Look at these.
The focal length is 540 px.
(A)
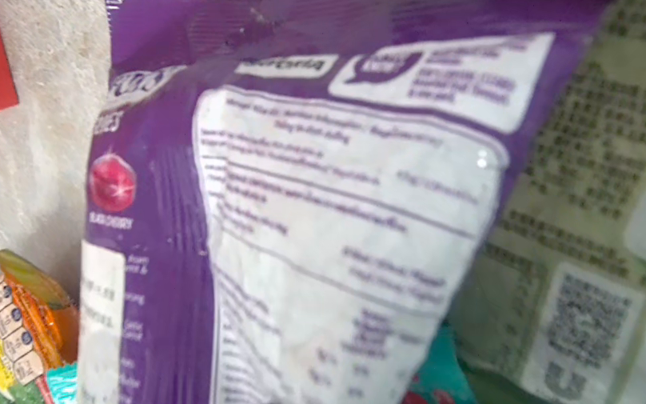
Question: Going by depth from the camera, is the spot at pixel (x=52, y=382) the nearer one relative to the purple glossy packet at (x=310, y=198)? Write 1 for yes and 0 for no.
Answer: 0

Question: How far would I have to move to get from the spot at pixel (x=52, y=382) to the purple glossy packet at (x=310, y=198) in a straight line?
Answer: 0.143 m

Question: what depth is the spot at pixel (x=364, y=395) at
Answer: 0.074 m

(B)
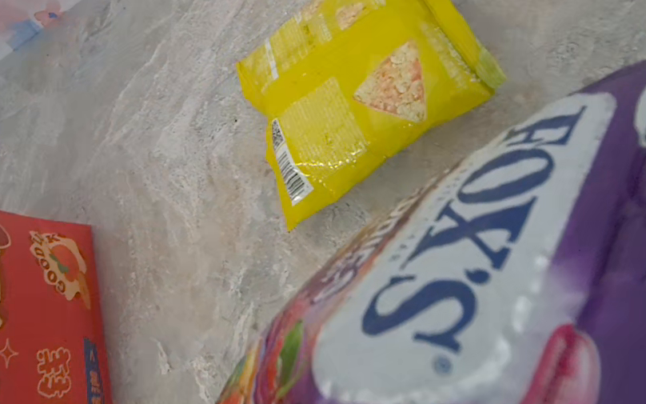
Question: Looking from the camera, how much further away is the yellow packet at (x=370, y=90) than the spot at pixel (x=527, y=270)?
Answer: 0.219 m

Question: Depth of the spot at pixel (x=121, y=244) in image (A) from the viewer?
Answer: 0.113 m

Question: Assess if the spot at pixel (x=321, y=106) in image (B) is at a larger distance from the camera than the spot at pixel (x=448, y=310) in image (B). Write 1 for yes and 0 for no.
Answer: 1

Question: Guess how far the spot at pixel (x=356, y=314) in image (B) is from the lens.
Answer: 0.089 m

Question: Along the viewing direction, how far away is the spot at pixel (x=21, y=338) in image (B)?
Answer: 0.326 m

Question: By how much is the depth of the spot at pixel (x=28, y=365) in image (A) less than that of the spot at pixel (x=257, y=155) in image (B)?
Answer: 0.187 m

